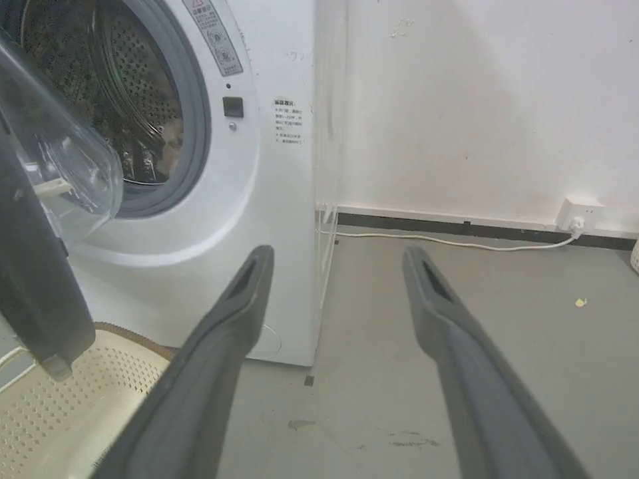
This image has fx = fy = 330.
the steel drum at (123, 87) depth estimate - 404 mm.
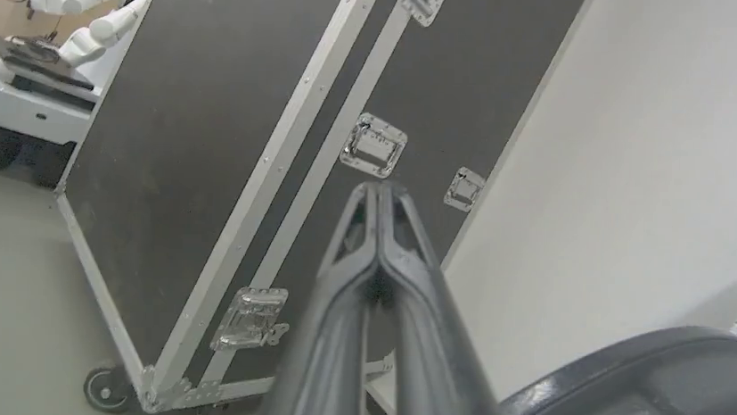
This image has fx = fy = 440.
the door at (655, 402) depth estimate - 184 mm.
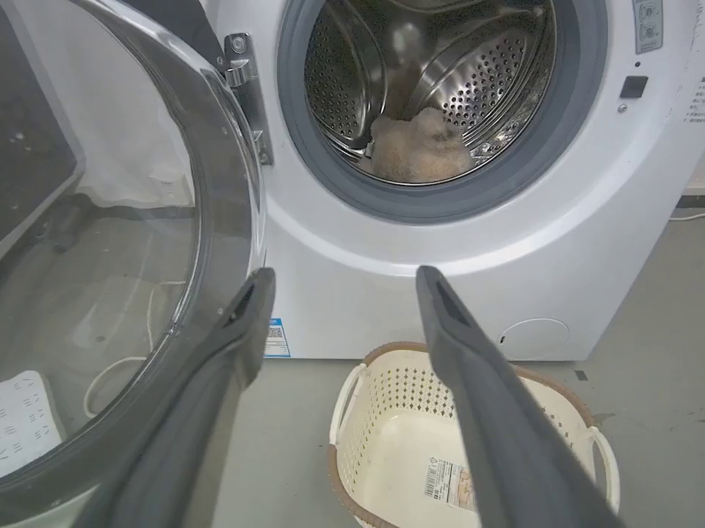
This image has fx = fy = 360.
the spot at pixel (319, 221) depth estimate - 492 mm.
